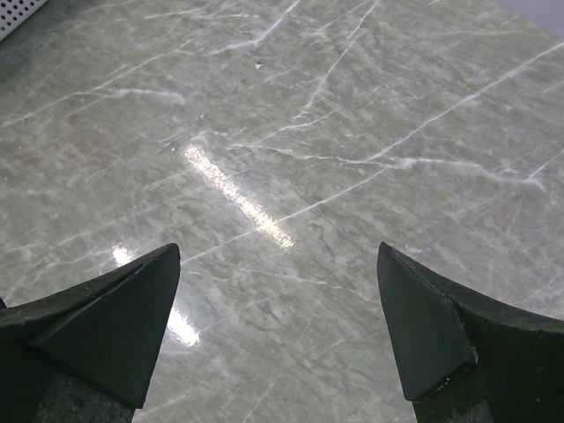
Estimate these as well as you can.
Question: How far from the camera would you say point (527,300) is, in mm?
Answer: In this image, the depth of point (527,300) is roughly 345 millimeters.

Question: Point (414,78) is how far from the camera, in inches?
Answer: The distance from the camera to point (414,78) is 17 inches.

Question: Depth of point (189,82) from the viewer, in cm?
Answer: Measured from the camera, point (189,82) is 46 centimeters away.

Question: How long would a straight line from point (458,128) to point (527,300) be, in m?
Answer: The distance from point (458,128) to point (527,300) is 0.20 meters.

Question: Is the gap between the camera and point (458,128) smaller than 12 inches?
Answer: no

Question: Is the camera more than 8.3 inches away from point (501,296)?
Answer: yes

